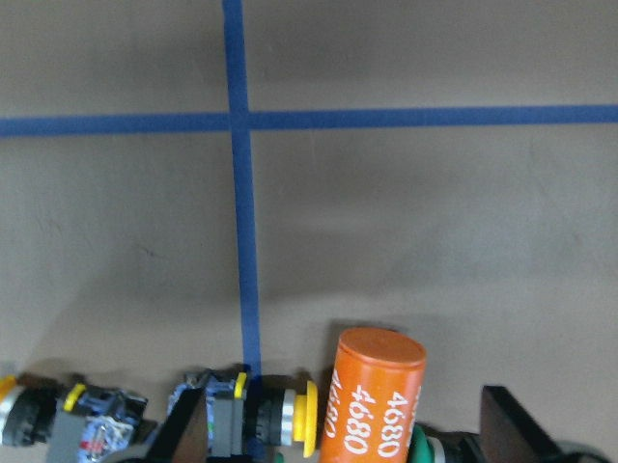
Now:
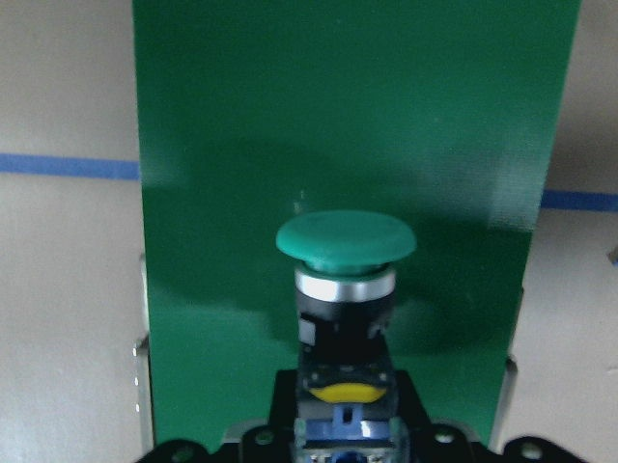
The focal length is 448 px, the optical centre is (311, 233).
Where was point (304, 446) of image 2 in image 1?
moved
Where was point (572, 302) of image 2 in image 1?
out of view
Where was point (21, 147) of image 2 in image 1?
out of view
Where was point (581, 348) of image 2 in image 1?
out of view
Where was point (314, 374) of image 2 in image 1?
moved
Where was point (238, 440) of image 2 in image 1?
on the gripper
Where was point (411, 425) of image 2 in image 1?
on the gripper
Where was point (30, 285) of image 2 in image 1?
out of view
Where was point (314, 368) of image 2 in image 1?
moved
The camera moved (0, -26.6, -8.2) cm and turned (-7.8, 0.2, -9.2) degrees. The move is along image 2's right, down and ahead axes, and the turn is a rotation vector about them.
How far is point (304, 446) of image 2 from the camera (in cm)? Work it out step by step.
Match in image 1: it moved, so can't triangulate
Estimated depth ~ 12.0 cm
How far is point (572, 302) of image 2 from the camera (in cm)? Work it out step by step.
Match in image 1: out of view, so can't triangulate
Estimated depth ~ 27.1 cm
